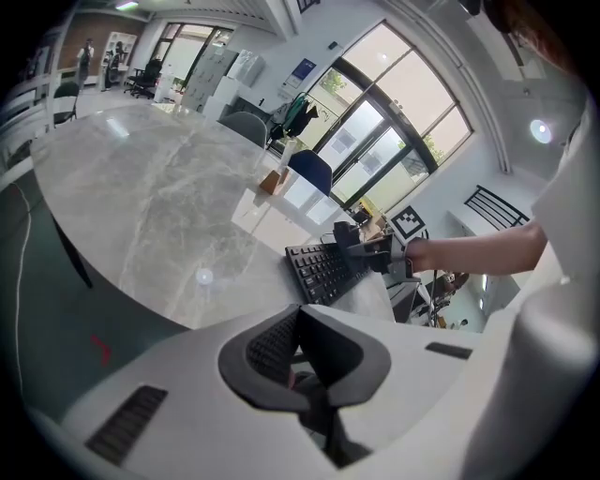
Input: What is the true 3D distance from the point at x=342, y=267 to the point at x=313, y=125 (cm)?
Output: Around 343.0 cm, point to point.
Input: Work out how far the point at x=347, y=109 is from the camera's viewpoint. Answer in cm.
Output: Its depth is about 233.6 cm.
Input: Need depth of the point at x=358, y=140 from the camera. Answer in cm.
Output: Its depth is about 270.4 cm.
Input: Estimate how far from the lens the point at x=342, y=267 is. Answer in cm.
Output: I'd say 33.7 cm.
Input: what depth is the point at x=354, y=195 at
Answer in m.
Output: About 3.470 m.
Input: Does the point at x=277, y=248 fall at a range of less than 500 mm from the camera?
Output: Yep
